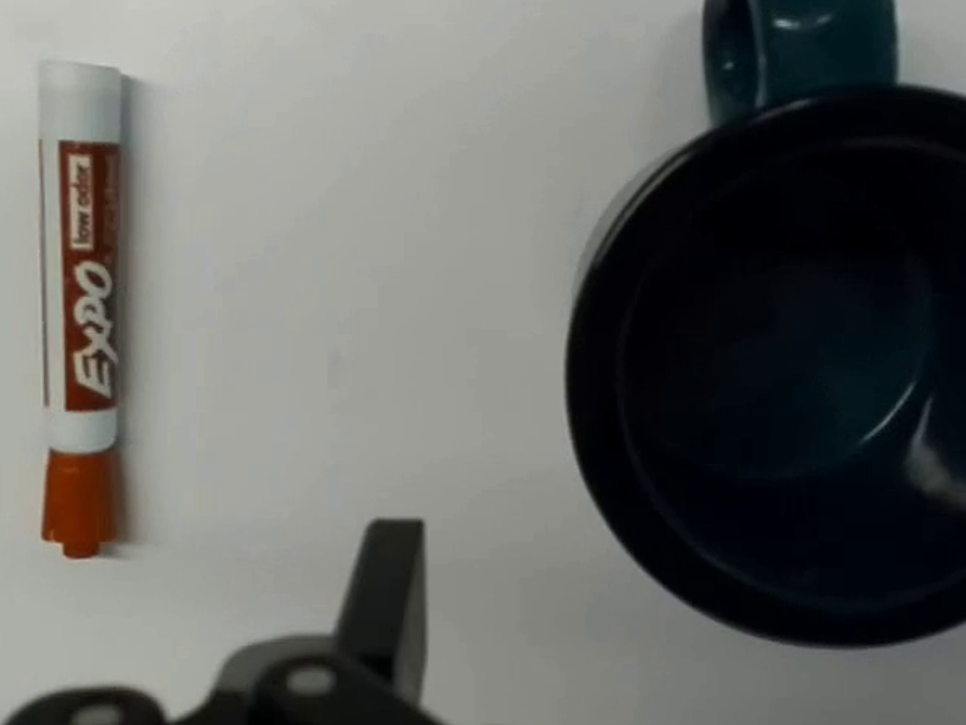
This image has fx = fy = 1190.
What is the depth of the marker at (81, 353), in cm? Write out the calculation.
Actual size ≈ 12.2 cm
Edge pixels: (81, 64), (81, 557)
Apparent size = 557 - 64 = 493 px
Depth = focal length * actual size / apparent size = 1190 * 12.2 / 493 = 29.4 cm
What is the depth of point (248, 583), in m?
0.32
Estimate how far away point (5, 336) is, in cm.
30.2
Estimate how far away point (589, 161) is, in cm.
29.3
